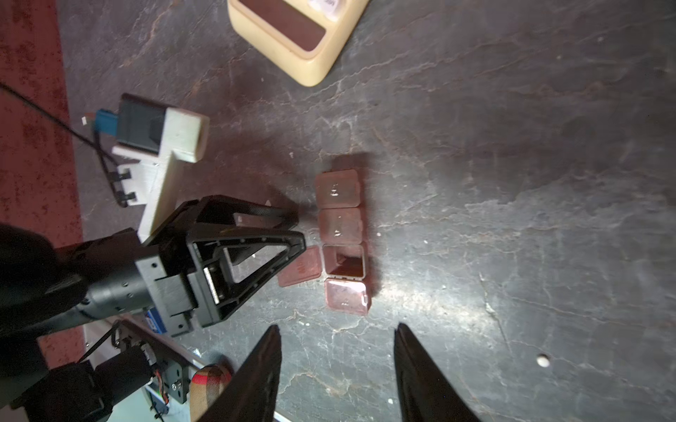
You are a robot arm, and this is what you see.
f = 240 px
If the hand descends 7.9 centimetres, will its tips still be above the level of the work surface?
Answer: Yes
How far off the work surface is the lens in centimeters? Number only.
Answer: 19.9
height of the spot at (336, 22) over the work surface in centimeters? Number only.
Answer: 2.0
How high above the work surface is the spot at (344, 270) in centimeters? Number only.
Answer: 1.8
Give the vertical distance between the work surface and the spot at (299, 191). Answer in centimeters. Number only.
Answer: 0.0
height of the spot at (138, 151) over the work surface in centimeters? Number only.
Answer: 11.7
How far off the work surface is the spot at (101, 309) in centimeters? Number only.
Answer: 13.3
